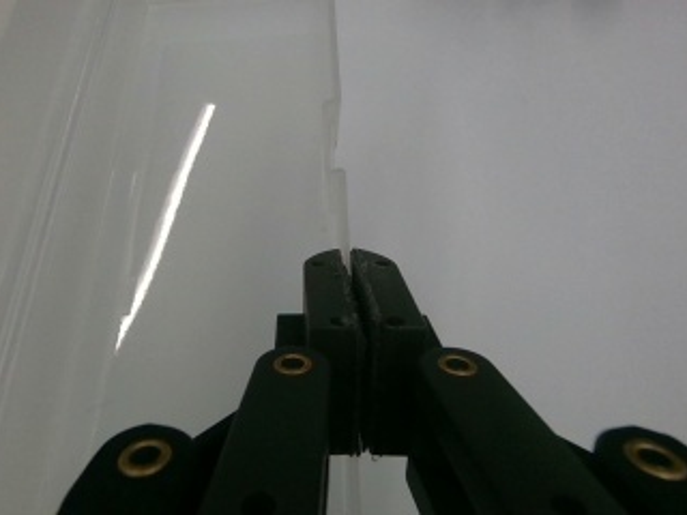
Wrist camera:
> Can you tell how far point [16, 310] is from the camera?
0.18 m
> What distance separates point [318, 121] from the camera?
0.21 m
> Find the distance between point [54, 391] and point [329, 99].
0.17 m
> Is it point [41, 286] or point [329, 99] that's farther from the camera?
point [329, 99]
> Please give distance of point [41, 286] from point [207, 228].
0.07 m
> From where the camera stands, is point [54, 391] or point [645, 37] closer?
point [54, 391]
> What's the distance to point [207, 228] from the camera position?
0.19 m
> Measure the straight-line distance from point [318, 121] to point [645, 37].
0.16 m
